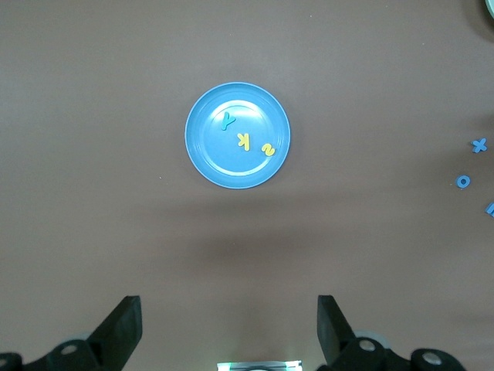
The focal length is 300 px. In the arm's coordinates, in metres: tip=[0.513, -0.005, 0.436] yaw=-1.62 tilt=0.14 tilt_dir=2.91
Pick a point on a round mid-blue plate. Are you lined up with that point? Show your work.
Round mid-blue plate: pixel (237, 127)
Going straight down, the gripper lands at: (249, 171)
Error right in the image: about -0.022 m
Error up in the image: about 0.085 m
Image right, in the arm's axes = (cos(yaw), sin(yaw)) = (cos(-1.62), sin(-1.62)) = (-0.049, -0.999)
Image up, in the arm's axes = (-sin(yaw), cos(yaw)) = (0.999, -0.049)
Move = error right * image right + error up * image up = -0.022 * (-0.049, -0.999) + 0.085 * (0.999, -0.049) = (0.086, 0.018) m
Target = tip + move = (0.513, -0.005) + (0.086, 0.018) = (0.599, 0.013) m
Length of the move = sqrt(0.086^2 + 0.018^2) = 0.088 m
Lined up (within 0.02 m)? 0.088 >= 0.02, so no
